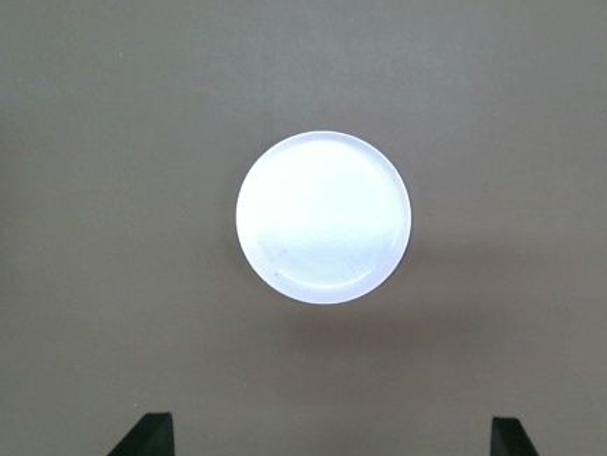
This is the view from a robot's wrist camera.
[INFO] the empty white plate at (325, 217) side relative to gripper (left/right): left
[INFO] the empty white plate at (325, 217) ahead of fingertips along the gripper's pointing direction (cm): 43.3
